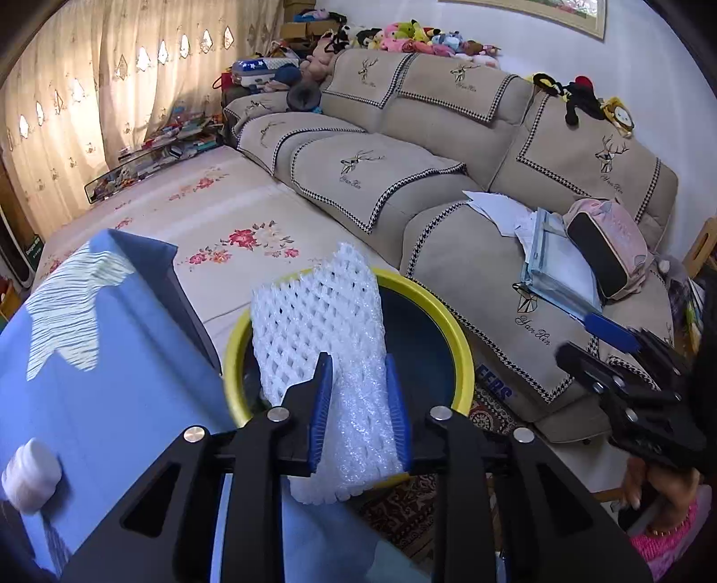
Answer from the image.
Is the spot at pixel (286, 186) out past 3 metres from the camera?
No
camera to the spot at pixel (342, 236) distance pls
About 1.090 metres
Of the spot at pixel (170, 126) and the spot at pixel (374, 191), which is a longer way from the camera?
The spot at pixel (170, 126)
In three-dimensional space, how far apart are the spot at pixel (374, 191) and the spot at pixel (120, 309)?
About 0.826 metres
